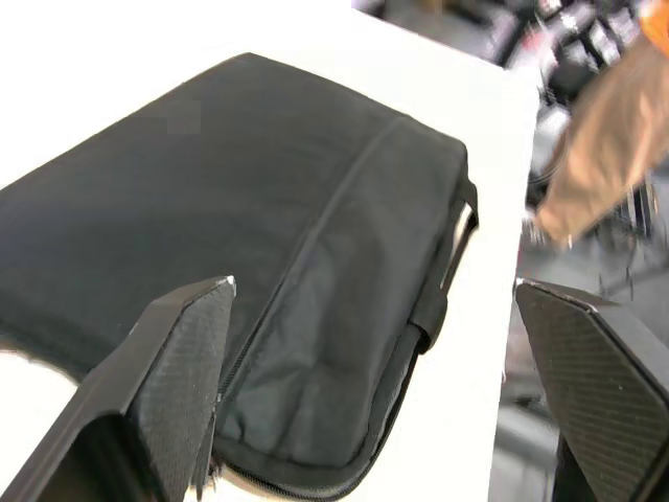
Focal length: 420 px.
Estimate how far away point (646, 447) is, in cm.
6.3
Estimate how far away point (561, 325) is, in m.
0.086
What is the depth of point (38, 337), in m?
0.219
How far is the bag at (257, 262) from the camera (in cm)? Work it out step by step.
Real size ≈ 30.7 cm
Opposite edges: (50, 161), (429, 347)
Size in pixels = sqrt((429 - 50)^2 + (347 - 161)^2) = 422 px
Depth = focal length * real size / size in pixels = 420 * 30.7 / 422 = 30.6 cm
